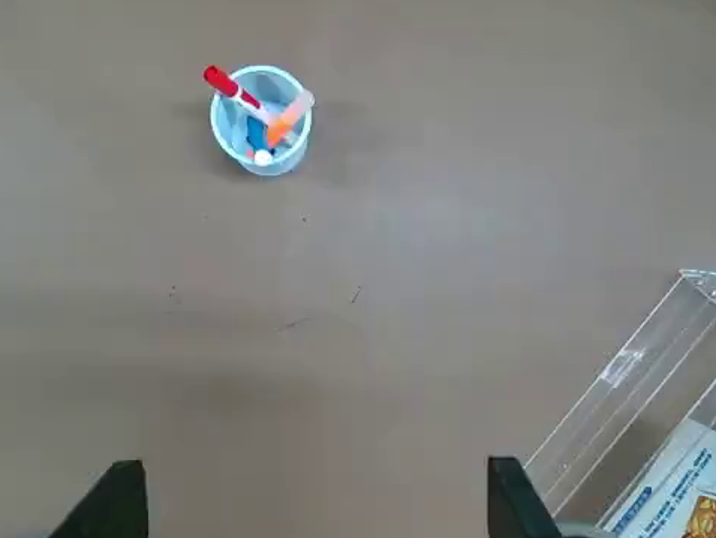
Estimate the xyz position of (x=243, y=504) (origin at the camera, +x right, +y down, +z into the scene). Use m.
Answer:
(-0.123, 0.251, 0.621)

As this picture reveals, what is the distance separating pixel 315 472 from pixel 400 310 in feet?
0.644

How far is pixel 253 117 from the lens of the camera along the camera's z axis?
1.806 ft

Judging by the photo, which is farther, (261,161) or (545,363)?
(545,363)

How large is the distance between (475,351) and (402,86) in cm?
29.8

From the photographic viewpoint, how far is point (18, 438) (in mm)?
608

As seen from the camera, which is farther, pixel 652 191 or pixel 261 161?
pixel 652 191

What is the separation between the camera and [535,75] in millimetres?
629

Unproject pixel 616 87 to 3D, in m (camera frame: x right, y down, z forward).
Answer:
(0.284, -0.200, 0.633)

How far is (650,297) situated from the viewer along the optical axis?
2.096ft

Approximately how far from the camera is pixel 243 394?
0.620 metres

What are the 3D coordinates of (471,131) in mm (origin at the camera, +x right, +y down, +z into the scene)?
(122, -150, 627)

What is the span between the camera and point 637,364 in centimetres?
63.8

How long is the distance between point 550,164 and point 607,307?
0.557 ft

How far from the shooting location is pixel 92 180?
60.8 cm

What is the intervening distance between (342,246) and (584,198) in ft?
0.889

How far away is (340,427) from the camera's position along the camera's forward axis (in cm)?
62.5

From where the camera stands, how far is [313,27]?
617 mm

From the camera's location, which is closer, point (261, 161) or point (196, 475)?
point (261, 161)

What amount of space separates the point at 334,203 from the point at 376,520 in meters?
0.346

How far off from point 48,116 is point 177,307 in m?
0.245
